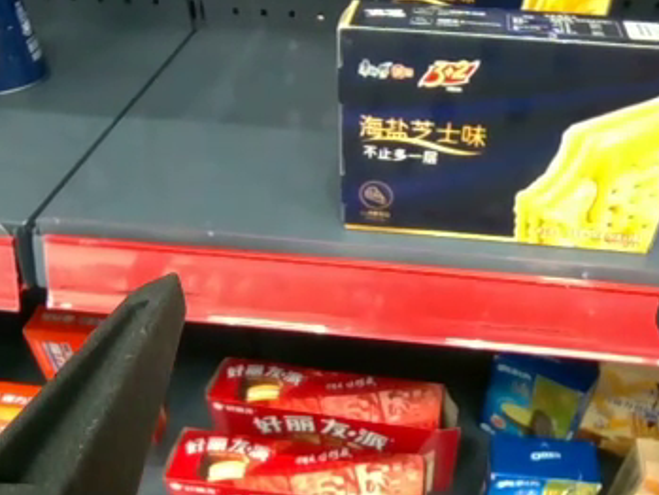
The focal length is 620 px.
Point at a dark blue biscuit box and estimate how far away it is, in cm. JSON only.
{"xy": [522, 116], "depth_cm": 24.0}
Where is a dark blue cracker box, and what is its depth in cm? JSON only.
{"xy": [542, 478], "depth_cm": 46.6}
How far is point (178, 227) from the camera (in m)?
0.29
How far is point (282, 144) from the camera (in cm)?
34.5
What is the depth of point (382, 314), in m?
0.28
